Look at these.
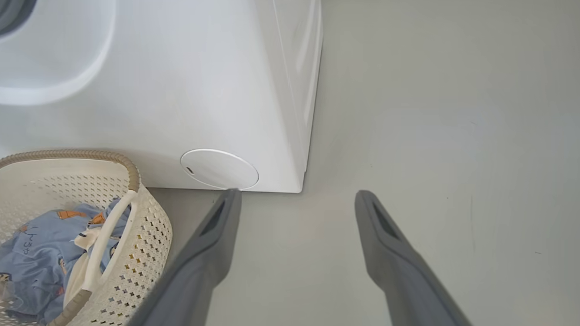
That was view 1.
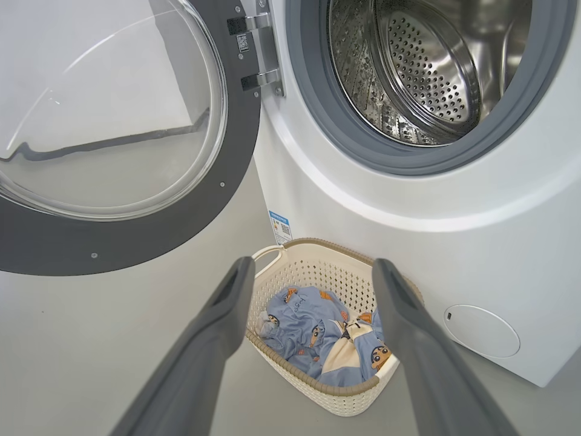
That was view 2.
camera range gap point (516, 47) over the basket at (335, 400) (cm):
9.5
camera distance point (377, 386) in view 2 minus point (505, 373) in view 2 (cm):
-9.2
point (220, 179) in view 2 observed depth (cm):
48.3
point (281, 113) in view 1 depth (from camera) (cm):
28.2
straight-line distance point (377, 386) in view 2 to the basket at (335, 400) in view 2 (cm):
6.1
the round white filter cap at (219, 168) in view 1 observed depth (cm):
38.7
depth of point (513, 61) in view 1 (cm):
53.3
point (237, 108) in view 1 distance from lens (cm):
28.0
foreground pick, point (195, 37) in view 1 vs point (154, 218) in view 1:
point (195, 37) in view 1
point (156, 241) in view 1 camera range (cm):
38.0
